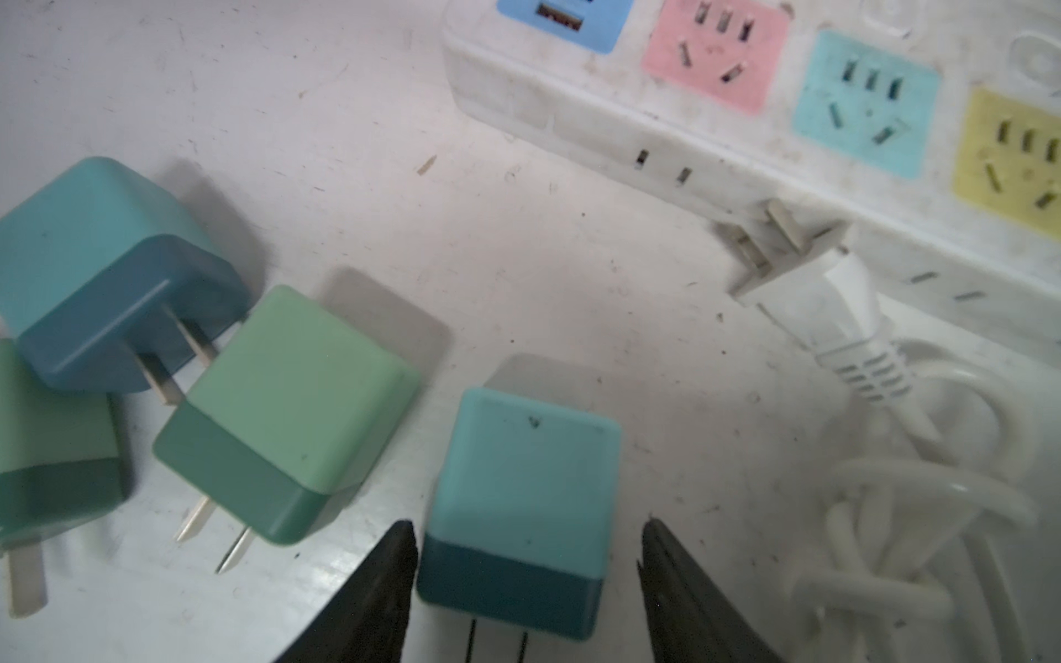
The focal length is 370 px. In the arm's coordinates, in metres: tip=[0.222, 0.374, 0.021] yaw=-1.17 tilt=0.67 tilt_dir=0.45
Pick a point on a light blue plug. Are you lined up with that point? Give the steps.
Light blue plug: at (525, 477)
Where the gripper would land if lowered vertically: (524, 538)
Error right in the image ≈ 0.001 m
Error up in the image ≈ 0.017 m
Image right, in the arm's axes = (cos(yaw), sin(yaw)) = (cos(-1.17), sin(-1.17)) = (0.390, -0.921)
Image up, in the arm's axes = (-sin(yaw), cos(yaw)) = (0.921, 0.390)
Move = error right × image right + error up × image up = 0.001 × (0.390, -0.921) + 0.017 × (0.921, 0.390) = (0.016, 0.006) m
Goal = tip + move = (0.222, 0.374) + (0.016, 0.006) = (0.238, 0.380) m
Distance to move = √(0.016² + 0.006²) = 0.017 m
Lined up (within 0.02 m)? 0.017 < 0.02, so yes
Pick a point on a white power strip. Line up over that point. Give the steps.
White power strip: at (746, 131)
Where the gripper would land if lowered vertically: (524, 538)
Error right in the image ≈ 0.059 m
Error up in the image ≈ 0.096 m
Image right, in the arm's axes = (cos(yaw), sin(yaw)) = (cos(-1.17), sin(-1.17)) = (0.390, -0.921)
Image up, in the arm's axes = (-sin(yaw), cos(yaw)) = (0.921, 0.390)
Move = error right × image right + error up × image up = 0.059 × (0.390, -0.921) + 0.096 × (0.921, 0.390) = (0.111, -0.017) m
Goal = tip + move = (0.222, 0.374) + (0.111, -0.017) = (0.333, 0.357) m
Distance to move = √(0.111² + (-0.017)²) = 0.112 m
Lined up already (within 0.02 m)? 0.112 ≥ 0.02, so no
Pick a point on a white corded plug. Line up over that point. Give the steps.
White corded plug: at (804, 288)
Where the gripper would land if lowered vertically: (524, 538)
Error right in the image ≈ 0.074 m
Error up in the image ≈ 0.059 m
Image right, in the arm's axes = (cos(yaw), sin(yaw)) = (cos(-1.17), sin(-1.17)) = (0.390, -0.921)
Image up, in the arm's axes = (-sin(yaw), cos(yaw)) = (0.921, 0.390)
Move = error right × image right + error up × image up = 0.074 × (0.390, -0.921) + 0.059 × (0.921, 0.390) = (0.083, -0.045) m
Goal = tip + move = (0.222, 0.374) + (0.083, -0.045) = (0.305, 0.329) m
Distance to move = √(0.083² + (-0.045)²) = 0.094 m
Lined up already (within 0.02 m)? 0.094 ≥ 0.02, so no
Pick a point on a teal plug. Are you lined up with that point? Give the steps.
Teal plug: at (104, 258)
Where the gripper would land if lowered vertically: (524, 538)
Error right in the image ≈ -0.101 m
Error up in the image ≈ 0.064 m
Image right, in the arm's axes = (cos(yaw), sin(yaw)) = (cos(-1.17), sin(-1.17)) = (0.390, -0.921)
Image up, in the arm's axes = (-sin(yaw), cos(yaw)) = (0.921, 0.390)
Move = error right × image right + error up × image up = -0.101 × (0.390, -0.921) + 0.064 × (0.921, 0.390) = (0.020, 0.118) m
Goal = tip + move = (0.222, 0.374) + (0.020, 0.118) = (0.242, 0.492) m
Distance to move = √(0.020² + 0.118²) = 0.120 m
Lined up (within 0.02 m)? 0.120 ≥ 0.02, so no
